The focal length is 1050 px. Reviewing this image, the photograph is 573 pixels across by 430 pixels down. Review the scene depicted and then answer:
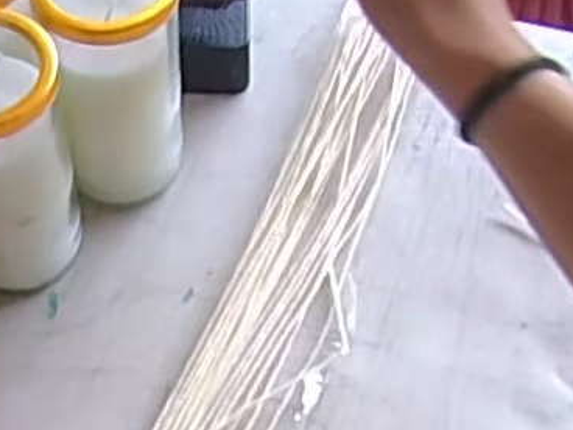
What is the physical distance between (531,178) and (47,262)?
0.806ft

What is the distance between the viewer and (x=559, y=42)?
0.654m

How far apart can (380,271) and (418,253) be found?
0.024 m

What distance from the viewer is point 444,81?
0.395 m

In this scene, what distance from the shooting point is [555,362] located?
0.541 metres

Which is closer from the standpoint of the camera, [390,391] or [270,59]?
[390,391]

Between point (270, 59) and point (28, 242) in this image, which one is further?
point (270, 59)

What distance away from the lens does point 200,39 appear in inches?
23.44

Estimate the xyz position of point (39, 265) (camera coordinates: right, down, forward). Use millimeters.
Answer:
(-122, 25, 513)

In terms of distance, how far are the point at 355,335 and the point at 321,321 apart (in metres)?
0.018

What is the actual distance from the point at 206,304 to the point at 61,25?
6.47 inches

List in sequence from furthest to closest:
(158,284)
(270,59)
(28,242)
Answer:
1. (270,59)
2. (158,284)
3. (28,242)

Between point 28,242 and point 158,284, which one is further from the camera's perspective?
point 158,284

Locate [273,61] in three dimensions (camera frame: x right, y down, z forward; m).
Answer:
(-0.009, -0.093, 0.632)

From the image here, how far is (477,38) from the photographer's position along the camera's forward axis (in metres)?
0.388

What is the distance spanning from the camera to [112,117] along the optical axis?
20.40 inches

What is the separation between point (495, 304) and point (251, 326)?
125 millimetres

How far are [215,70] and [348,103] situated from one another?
0.257 ft

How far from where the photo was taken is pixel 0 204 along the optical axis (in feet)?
1.546

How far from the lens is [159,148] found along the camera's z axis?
0.555 m

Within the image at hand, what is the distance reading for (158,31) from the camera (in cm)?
48.4

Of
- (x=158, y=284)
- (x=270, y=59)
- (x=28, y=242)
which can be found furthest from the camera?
(x=270, y=59)

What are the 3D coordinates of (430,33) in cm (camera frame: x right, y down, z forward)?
(5.2, -6.7, 39.2)
